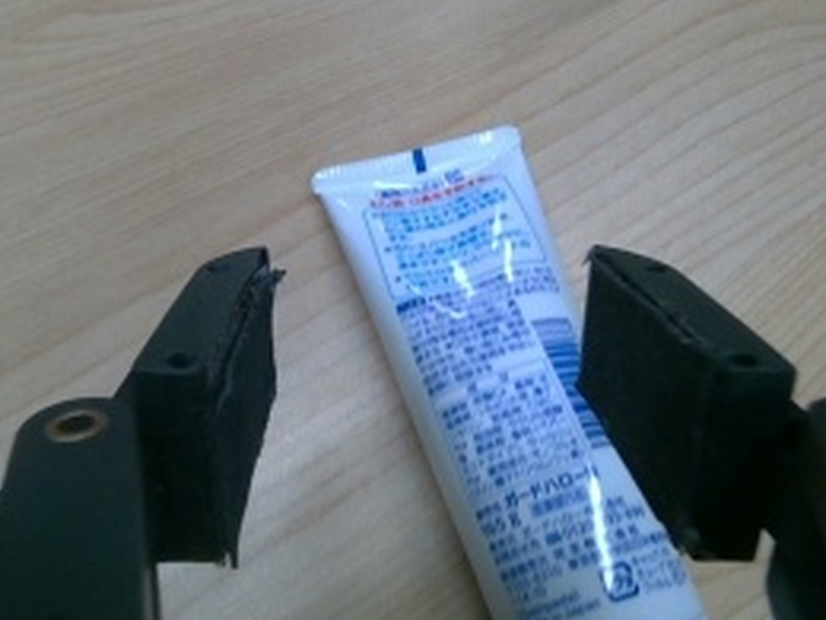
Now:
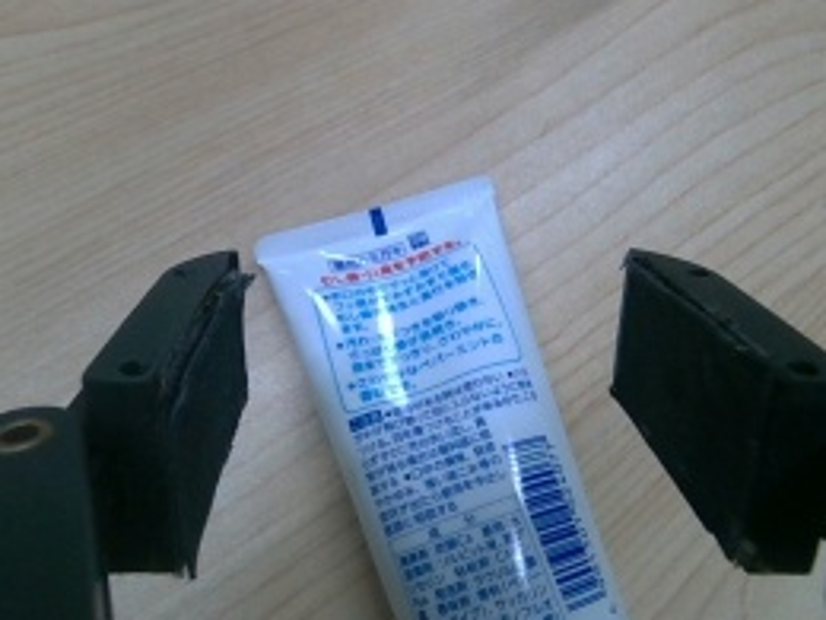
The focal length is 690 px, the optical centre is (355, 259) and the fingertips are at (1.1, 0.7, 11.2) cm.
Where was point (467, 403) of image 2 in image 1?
[500, 290]
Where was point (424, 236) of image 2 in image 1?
[459, 174]
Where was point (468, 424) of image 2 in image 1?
[501, 305]
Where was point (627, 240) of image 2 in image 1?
[636, 187]
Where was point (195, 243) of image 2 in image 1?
[259, 178]
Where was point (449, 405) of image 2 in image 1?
[484, 292]
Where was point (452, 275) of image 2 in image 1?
[485, 199]
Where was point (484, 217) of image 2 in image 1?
[513, 159]
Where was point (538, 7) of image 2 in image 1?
[556, 2]
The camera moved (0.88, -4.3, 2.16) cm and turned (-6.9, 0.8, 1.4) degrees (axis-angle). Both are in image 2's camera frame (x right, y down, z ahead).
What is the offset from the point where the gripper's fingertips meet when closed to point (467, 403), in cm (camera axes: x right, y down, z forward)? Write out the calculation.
Same point in image 1: (500, 290)
Lens distortion: small
With the camera's turn undone = (500, 290) rotated by (6.9, -0.8, -1.4) degrees = (490, 203)
Shift in y = 203 - 403 = -200 px
Pixels from centre = 203 - 259 = -56 px
Depth = (focal length * move down - pixels from centre * move ahead) / shift = (690 * (-4.3) - (-56) * 2.16) / (-200) = (-2967 - (-120.96)) / (-200) = -2846.04 / (-200) = 14.2 cm
Right of the camera = (x - centre x) * depth / focal length = (467 - 355) * 14.2 / 690 = 2.3 cm
Down from the camera = (y - centre y) * depth / focal length = (403 - 259) * 14.2 / 690 = 3.0 cm
Offset = (right, down, depth) - fingertips = (2.3, 3.0, 14.2) - (1.1, 0.7, 11.2) = (1.2, 2.3, 3.0) cm
Between the fingers? no
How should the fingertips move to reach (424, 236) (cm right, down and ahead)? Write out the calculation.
Same point in image 1: (459, 174)
Lens distortion: small
With the camera's turn undone = (459, 174) rotated by (6.9, -0.8, -1.4) degrees = (448, 86)
Shift in y = 86 - 236 = -150 px
Pixels from centre = 86 - 259 = -173 px
Depth = (focal length * move down - pixels from centre * move ahead) / shift = (690 * (-4.3) - (-173) * 2.16) / (-150) = (-2967 - (-373.68)) / (-150) = -2593.32 / (-150) = 17.3 cm
Right of the camera = (x - centre x) * depth / focal length = (424 - 355) * 17.3 / 690 = 1.7 cm
Down from the camera = (y - centre y) * depth / focal length = (236 - 259) * 17.3 / 690 = -0.6 cm
Offset = (right, down, depth) - fingertips = (1.7, -0.6, 17.3) - (1.1, 0.7, 11.2) = (0.6, -1.3, 6.1) cm
Between the fingers? no
